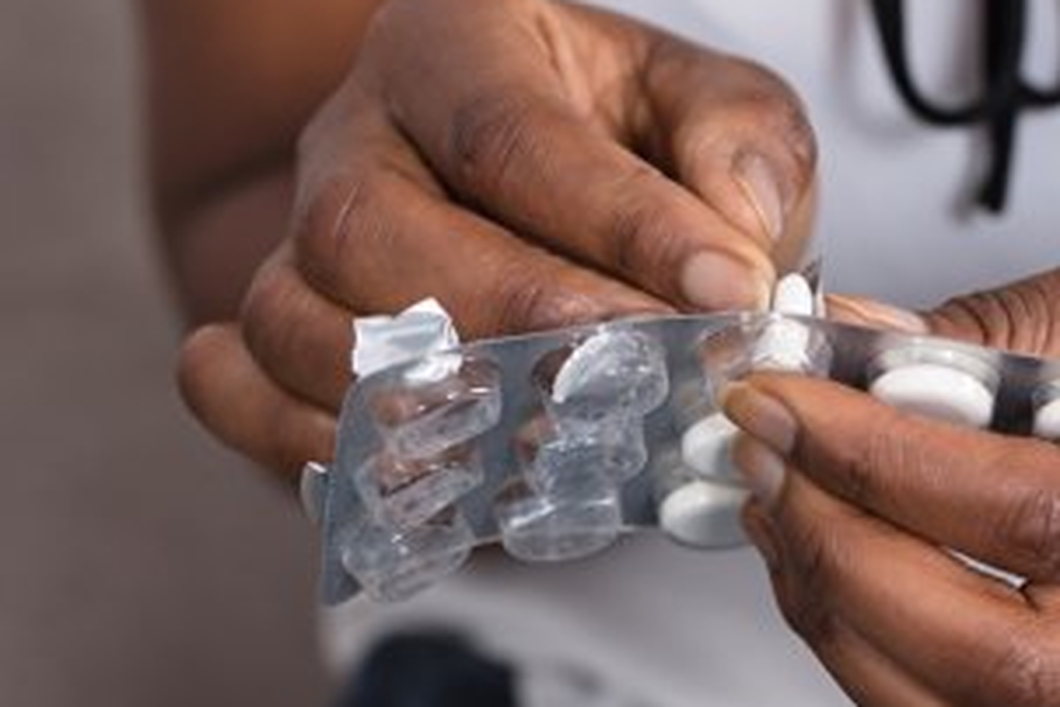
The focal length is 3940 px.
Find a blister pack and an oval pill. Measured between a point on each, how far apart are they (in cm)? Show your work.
Blister pack: pixel (641, 432), depth: about 46.2 cm
Oval pill: pixel (935, 393), depth: about 44.8 cm
Difference across the image: about 3.5 cm
Depth difference = 46.2 - 44.8 = 1.4 cm
Total distance = sqrt(difference across the image^2 + depth difference^2) = sqrt(3.5^2 + 1.4^2) = 3.8 cm
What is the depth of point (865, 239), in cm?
57.3
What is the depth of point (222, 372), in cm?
51.9
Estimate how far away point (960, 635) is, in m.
0.45
